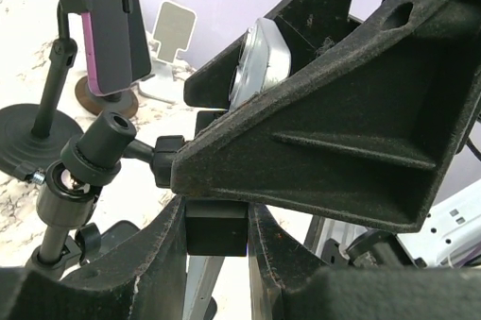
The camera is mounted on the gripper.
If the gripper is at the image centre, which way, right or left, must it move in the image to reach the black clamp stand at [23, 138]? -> left
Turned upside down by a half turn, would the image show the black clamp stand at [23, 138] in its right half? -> yes
